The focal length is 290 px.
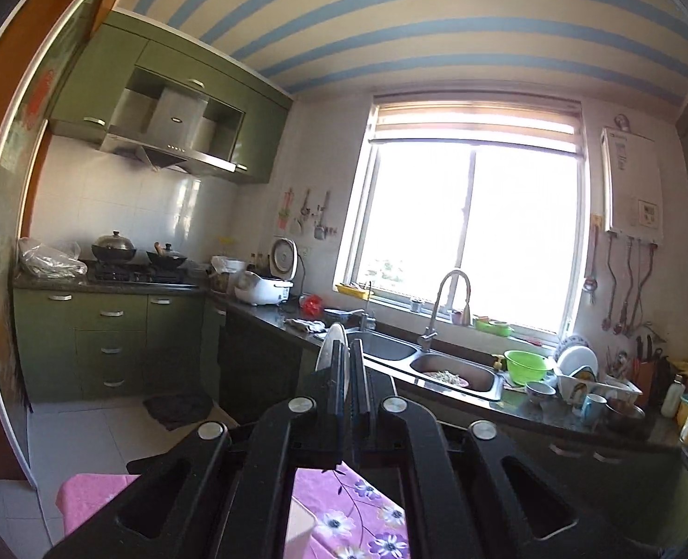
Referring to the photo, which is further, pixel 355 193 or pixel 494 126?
pixel 355 193

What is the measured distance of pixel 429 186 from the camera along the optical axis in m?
1.621

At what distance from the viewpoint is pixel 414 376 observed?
96.6cm

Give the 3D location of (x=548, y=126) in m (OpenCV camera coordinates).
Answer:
(1.182, -0.884, 1.159)

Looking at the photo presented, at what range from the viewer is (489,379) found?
41.91 inches

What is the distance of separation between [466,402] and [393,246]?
1124 millimetres

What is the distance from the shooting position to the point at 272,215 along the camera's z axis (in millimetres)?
2105

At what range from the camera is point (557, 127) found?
3.697 feet

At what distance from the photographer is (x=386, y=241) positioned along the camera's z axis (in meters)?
1.776

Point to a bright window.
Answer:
(468,225)

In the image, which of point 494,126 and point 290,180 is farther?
point 290,180

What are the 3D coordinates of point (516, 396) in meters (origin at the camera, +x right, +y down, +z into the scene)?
(0.645, 0.439, 0.864)

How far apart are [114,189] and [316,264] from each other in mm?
1559

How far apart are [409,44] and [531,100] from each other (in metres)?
0.778

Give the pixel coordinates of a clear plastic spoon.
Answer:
(331, 346)

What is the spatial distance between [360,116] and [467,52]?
35.68 inches

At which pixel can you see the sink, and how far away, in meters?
(421, 360), 1.226 meters

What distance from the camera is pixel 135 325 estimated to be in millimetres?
1309

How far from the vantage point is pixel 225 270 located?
1.656 m
